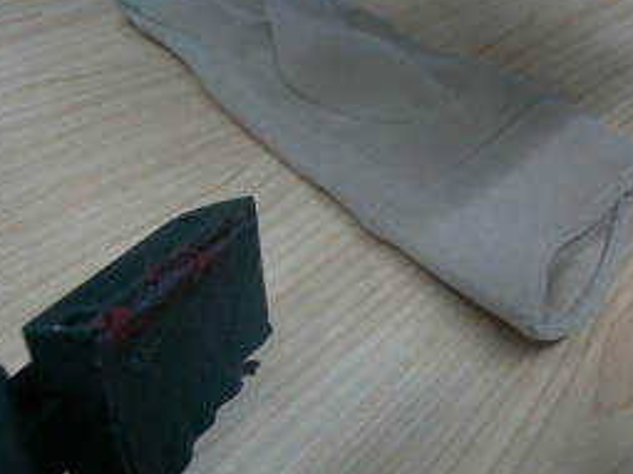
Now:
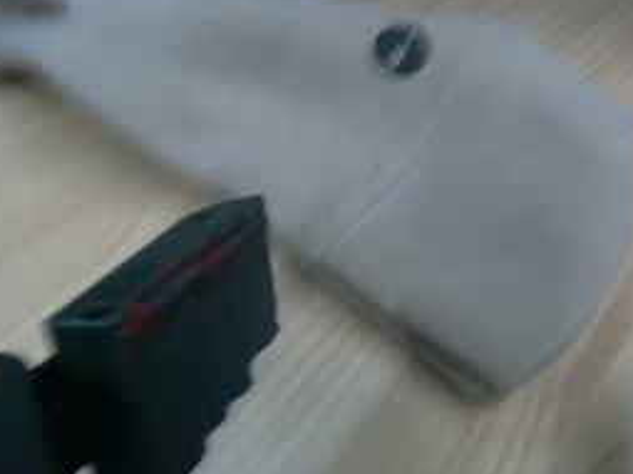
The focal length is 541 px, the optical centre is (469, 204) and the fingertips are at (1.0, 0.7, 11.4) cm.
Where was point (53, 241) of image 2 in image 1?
[173, 173]
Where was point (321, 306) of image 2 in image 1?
[385, 255]
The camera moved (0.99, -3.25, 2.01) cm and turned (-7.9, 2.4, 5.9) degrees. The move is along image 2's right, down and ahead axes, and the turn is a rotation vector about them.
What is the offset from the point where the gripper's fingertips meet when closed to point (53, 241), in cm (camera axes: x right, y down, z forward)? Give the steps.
Match in image 1: (173, 173)
Lens distortion: small
Corrected for the turn = (173, 173) rotated by (7.9, -2.4, -5.9) degrees = (133, 129)
Parallax in y = 129 - 241 = -112 px
Pixels from centre = 129 - 204 = -75 px
Depth = (focal length * move down - pixels from centre * move ahead) / parallax = (541 * (-3.25) - (-75) * 2.01) / (-112) = (-1758.25 - (-150.75)) / (-112) = -1607.5 / (-112) = 14.4 cm
Right of the camera = (x - centre x) * depth / focal length = (53 - 469) * 14.4 / 541 = -11.1 cm
Down from the camera = (y - centre y) * depth / focal length = (241 - 204) * 14.4 / 541 = 1.0 cm
From the fingertips = (right, down, depth) - fingertips = (-11.1, 1.0, 14.4) - (1.0, 0.7, 11.4) = (-12.1, 0.3, 3.0) cm
Between the fingers? no
